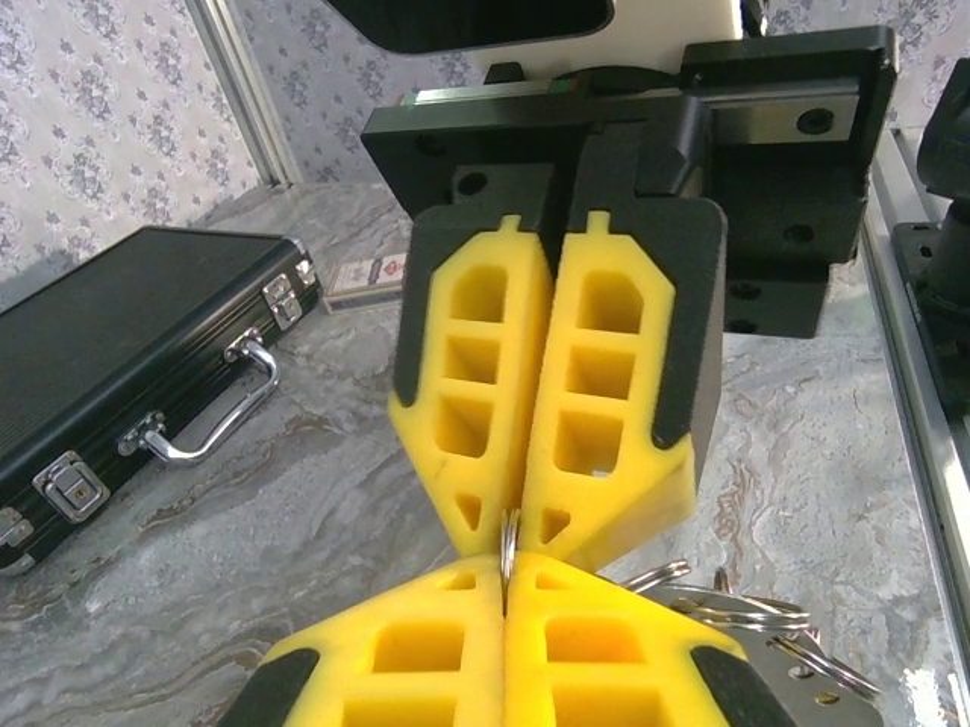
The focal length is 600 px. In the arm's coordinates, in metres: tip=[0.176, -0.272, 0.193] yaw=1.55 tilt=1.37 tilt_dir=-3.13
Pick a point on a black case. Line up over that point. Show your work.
Black case: pixel (123, 341)
Spot straight below the gripper: below the picture
Error right in the picture ≈ -0.278 m
Error up in the picture ≈ 0.275 m
Picture right, in the arm's axes = (cos(yaw), sin(yaw)) = (cos(1.55), sin(1.55)) = (0.021, 1.000)
Picture up, in the arm's axes = (-sin(yaw), cos(yaw)) = (-1.000, 0.021)
Move = error right × picture right + error up × picture up = -0.278 × (0.021, 1.000) + 0.275 × (-1.000, 0.021) = (-0.281, -0.272) m
Goal = tip + move = (0.176, -0.272) + (-0.281, -0.272) = (-0.105, -0.544) m
Length of the move = √((-0.281)² + (-0.272)²) = 0.391 m
Lined up to begin with (within 0.02 m)? 0.391 ≥ 0.02, so no
